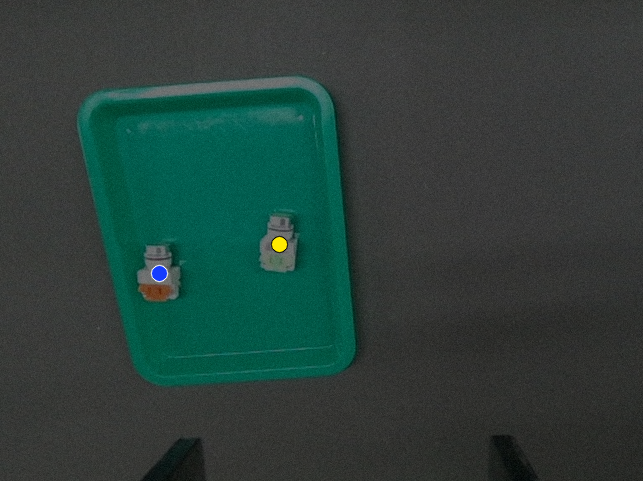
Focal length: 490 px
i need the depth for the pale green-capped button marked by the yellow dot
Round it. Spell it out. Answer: Twenty-one inches.
